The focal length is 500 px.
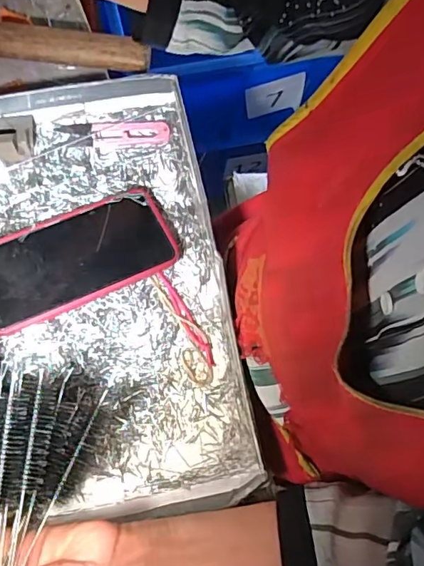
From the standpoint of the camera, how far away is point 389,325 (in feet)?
0.916

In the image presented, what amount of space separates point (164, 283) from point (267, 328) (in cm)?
10.6

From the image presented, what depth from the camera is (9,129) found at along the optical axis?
435mm

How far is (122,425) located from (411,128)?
28.5 cm

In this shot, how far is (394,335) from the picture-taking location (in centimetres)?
27.6

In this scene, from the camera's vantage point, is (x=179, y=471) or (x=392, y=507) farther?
(x=179, y=471)

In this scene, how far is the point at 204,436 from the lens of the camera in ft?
1.281

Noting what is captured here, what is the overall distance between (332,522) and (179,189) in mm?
290

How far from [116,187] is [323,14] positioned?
0.694 ft

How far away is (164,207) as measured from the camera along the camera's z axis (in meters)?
0.440

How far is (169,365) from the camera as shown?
1.319 ft

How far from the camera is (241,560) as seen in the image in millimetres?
280

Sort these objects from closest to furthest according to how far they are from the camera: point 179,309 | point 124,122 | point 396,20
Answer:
point 396,20 < point 179,309 < point 124,122

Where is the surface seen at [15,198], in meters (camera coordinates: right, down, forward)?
(-0.171, -0.073, 0.424)

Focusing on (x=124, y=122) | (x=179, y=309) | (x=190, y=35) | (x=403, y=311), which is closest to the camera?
(x=403, y=311)

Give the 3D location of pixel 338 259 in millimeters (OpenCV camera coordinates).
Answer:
(72, -13, 290)

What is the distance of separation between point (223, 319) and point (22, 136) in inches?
9.06

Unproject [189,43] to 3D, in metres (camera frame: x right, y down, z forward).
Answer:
(-0.017, -0.176, 0.372)

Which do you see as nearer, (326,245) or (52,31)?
(326,245)

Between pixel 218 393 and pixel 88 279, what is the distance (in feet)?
0.456

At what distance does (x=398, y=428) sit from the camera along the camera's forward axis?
0.280 meters

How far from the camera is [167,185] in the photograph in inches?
17.60

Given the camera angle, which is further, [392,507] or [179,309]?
[179,309]
